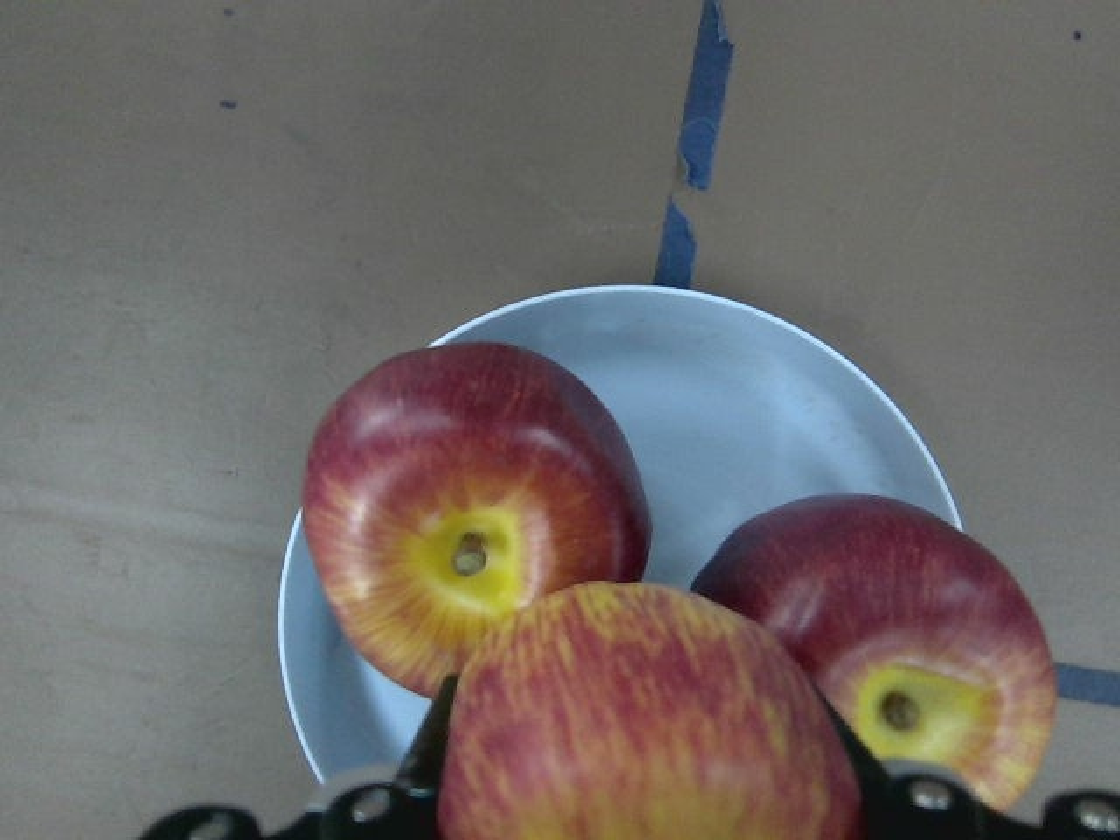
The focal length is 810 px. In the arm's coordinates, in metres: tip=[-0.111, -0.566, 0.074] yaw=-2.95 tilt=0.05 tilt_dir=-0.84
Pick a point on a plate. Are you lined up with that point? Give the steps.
Plate: pixel (744, 419)
Where the gripper would land: (613, 612)
Gap right in the image ≈ 0.036 m
Gap up in the image ≈ 0.055 m
Image right, in the arm's axes = (cos(yaw), sin(yaw)) = (cos(-2.95), sin(-2.95)) = (-0.982, -0.190)
Image up, in the arm's axes = (-sin(yaw), cos(yaw)) = (0.190, -0.982)
Move = gap right · image right + gap up · image up = 0.036 · (-0.982, -0.190) + 0.055 · (0.190, -0.982) = (-0.025, -0.061) m
New position = tip + move = (-0.111, -0.566) + (-0.025, -0.061) = (-0.136, -0.627) m
Distance to move = √((-0.025)² + (-0.061)²) = 0.066 m
Lined up (within 0.02 m)? 0.066 ≥ 0.02, so no
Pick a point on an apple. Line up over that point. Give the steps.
Apple: pixel (473, 485)
Where the gripper would land: (613, 612)
Gap right in the image ≈ -0.029 m
Gap up in the image ≈ 0.047 m
Image right, in the arm's axes = (cos(yaw), sin(yaw)) = (cos(-2.95), sin(-2.95)) = (-0.982, -0.190)
Image up, in the arm's axes = (-sin(yaw), cos(yaw)) = (0.190, -0.982)
Move = gap right · image right + gap up · image up = -0.029 · (-0.982, -0.190) + 0.047 · (0.190, -0.982) = (0.037, -0.041) m
New position = tip + move = (-0.111, -0.566) + (0.037, -0.041) = (-0.074, -0.607) m
Distance to move = √(0.037² + (-0.041)²) = 0.055 m
Lined up already (within 0.02 m)? 0.055 ≥ 0.02, so no
